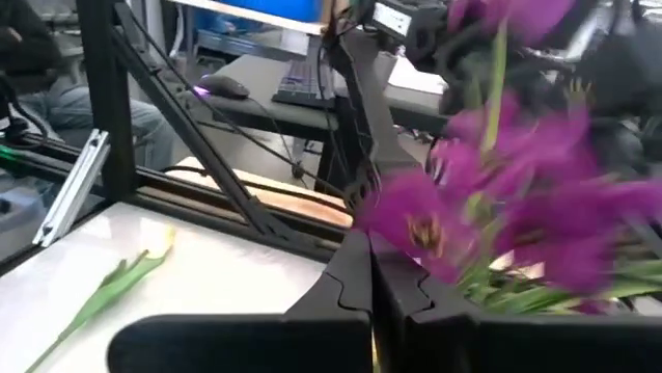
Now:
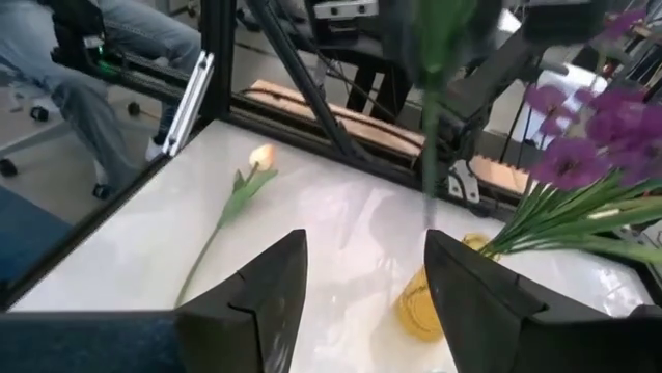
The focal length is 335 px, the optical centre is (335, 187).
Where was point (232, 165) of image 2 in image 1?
[121, 254]
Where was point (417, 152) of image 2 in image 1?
[350, 224]
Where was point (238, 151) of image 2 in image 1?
[133, 236]
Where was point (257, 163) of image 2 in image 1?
[147, 251]
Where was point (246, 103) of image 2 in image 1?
[162, 182]
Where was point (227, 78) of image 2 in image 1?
[129, 156]
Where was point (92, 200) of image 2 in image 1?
hidden
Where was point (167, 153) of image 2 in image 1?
[39, 243]
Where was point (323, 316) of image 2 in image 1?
out of view
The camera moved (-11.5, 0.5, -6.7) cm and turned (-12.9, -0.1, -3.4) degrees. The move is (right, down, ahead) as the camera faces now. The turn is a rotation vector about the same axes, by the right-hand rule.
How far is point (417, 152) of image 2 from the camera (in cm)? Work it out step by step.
In image 1: (350, 224)
Lens distortion: small
With the camera's turn undone = (350, 224) rotated by (12.9, 0.1, 3.4) degrees = (351, 149)
Parallax in x = 351 - 417 = -66 px
Pixels from centre = 351 - 335 = 16 px
Depth = (focal length * move right - pixels from centre * move ahead) / parallax = (335 * (-11.5) - 16 * (-6.7)) / (-66) = (-3852.5 - (-107.2)) / (-66) = -3745.3 / (-66) = 56.7 cm
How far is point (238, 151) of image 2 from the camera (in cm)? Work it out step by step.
In image 1: (133, 236)
Lens distortion: small
With the camera's turn undone = (133, 236) rotated by (12.9, 0.1, 3.4) degrees = (134, 148)
Parallax in x = 134 - 238 = -104 px
Pixels from centre = 134 - 335 = -201 px
Depth = (focal length * move right - pixels from centre * move ahead) / parallax = (335 * (-11.5) - (-201) * (-6.7)) / (-104) = (-3852.5 - 1346.7) / (-104) = -5199.2 / (-104) = 50.0 cm
